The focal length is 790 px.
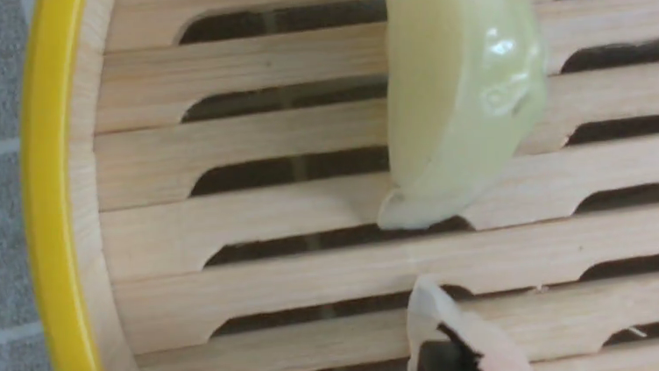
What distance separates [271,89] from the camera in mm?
149

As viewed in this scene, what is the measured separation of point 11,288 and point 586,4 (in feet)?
0.42

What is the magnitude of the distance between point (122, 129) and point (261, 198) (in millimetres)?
28

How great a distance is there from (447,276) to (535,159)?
0.03 m

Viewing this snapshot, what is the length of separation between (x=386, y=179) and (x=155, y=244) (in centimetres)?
4.5

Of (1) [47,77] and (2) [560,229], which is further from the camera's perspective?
(2) [560,229]

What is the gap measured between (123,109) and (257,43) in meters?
0.03

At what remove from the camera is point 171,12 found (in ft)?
0.47

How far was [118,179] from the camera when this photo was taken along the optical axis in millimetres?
142

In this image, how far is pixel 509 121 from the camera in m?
0.13

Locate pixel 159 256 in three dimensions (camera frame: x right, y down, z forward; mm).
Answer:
(-31, 13, 144)

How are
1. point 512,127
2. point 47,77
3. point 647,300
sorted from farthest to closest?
point 647,300 → point 512,127 → point 47,77

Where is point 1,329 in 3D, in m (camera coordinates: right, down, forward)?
(-0.069, 0.030, 0.163)

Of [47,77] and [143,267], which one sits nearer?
[47,77]

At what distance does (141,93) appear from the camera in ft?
0.47

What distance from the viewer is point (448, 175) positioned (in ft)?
0.45

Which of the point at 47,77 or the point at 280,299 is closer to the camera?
the point at 47,77

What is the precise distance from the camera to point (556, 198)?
15.4 cm

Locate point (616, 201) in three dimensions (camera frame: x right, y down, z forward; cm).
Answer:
(5.7, 0.3, 16.0)

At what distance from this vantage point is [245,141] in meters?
0.15

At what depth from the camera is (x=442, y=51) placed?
130mm

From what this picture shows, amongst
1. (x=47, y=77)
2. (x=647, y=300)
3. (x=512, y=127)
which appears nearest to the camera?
(x=47, y=77)

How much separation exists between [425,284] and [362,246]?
1.4 centimetres
